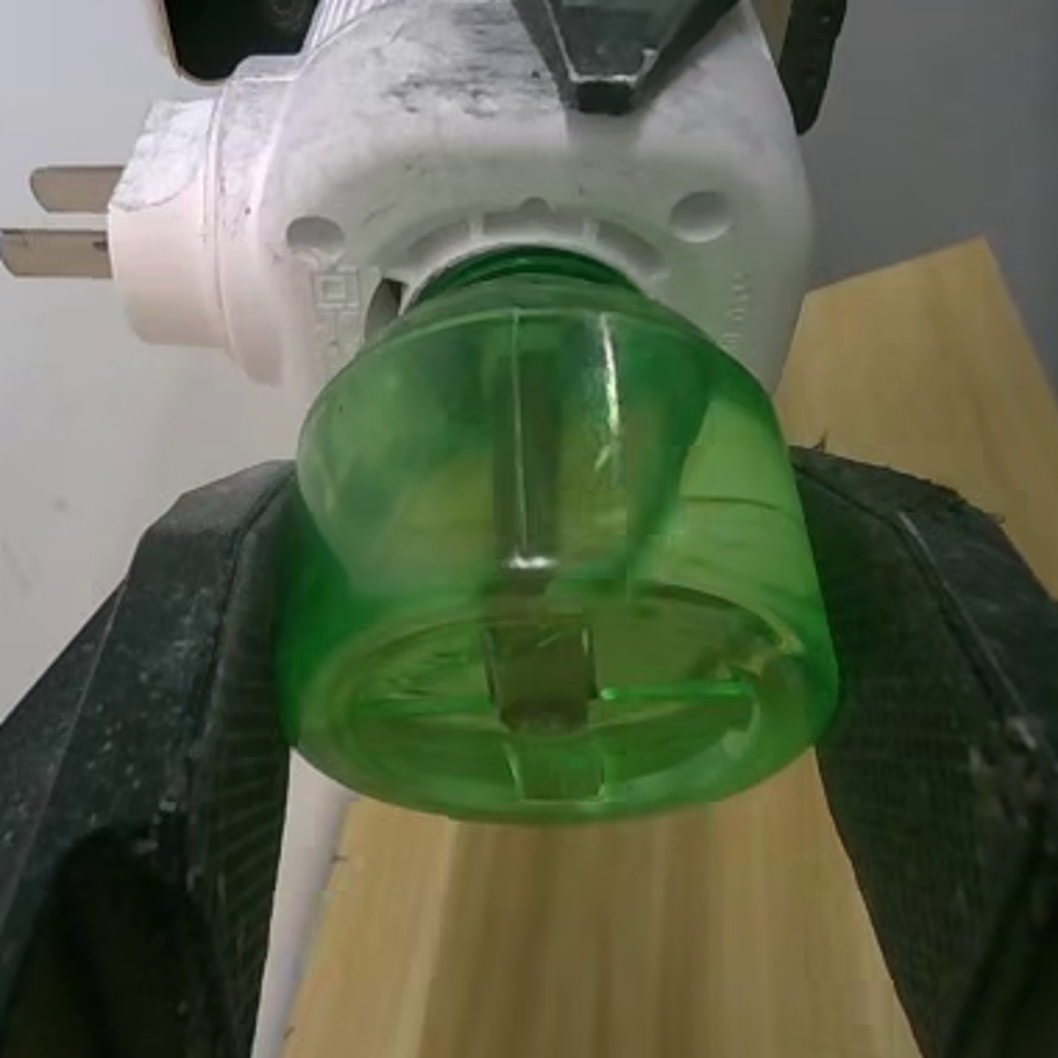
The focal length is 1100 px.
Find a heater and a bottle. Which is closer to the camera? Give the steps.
Heater: pixel (502, 151), depth: about 9.6 cm
Bottle: pixel (538, 597), depth: about 7.4 cm
Comparison: 7.4 < 9.6
Closer to the camera: bottle
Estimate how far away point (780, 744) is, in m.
0.084
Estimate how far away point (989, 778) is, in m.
0.062
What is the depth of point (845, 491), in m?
0.084
